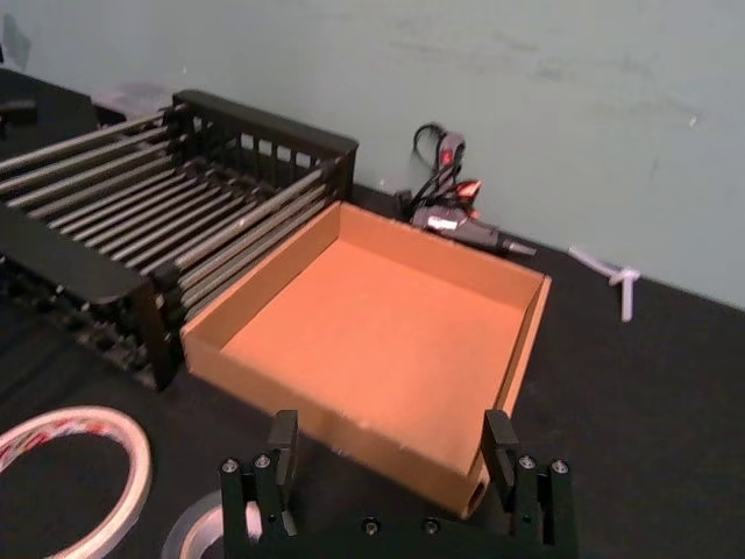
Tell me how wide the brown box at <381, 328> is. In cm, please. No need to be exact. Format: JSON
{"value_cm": 20}
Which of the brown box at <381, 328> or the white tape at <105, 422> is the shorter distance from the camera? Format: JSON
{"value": "white tape"}
